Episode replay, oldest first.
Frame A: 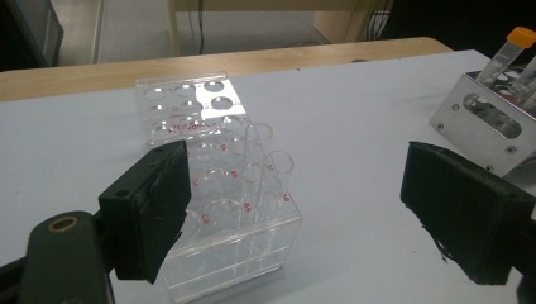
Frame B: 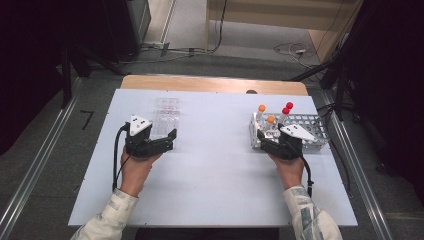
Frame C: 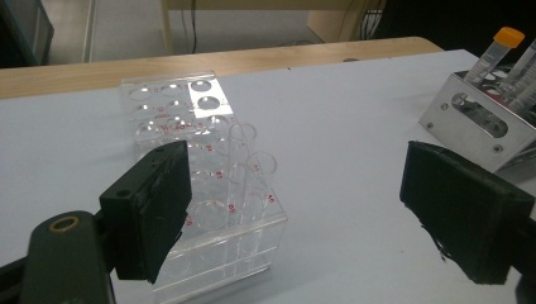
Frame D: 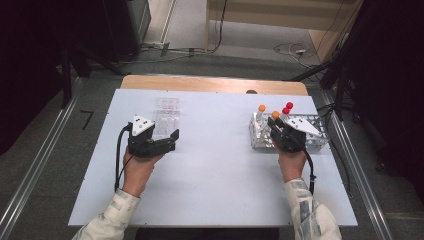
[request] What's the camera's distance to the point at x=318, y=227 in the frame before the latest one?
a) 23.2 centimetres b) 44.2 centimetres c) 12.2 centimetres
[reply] a) 23.2 centimetres
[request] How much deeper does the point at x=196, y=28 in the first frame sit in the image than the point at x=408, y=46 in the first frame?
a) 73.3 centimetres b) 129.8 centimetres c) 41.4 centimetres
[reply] b) 129.8 centimetres
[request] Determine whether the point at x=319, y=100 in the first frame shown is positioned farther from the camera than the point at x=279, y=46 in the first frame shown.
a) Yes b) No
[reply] b) No
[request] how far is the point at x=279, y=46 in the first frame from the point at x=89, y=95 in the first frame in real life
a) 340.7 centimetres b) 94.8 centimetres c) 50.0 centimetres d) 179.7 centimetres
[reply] d) 179.7 centimetres
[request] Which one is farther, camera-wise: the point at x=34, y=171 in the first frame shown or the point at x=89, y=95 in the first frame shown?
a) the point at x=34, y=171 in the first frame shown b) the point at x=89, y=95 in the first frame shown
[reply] b) the point at x=89, y=95 in the first frame shown
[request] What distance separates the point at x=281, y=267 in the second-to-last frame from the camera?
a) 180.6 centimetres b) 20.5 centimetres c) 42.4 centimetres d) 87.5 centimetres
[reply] b) 20.5 centimetres
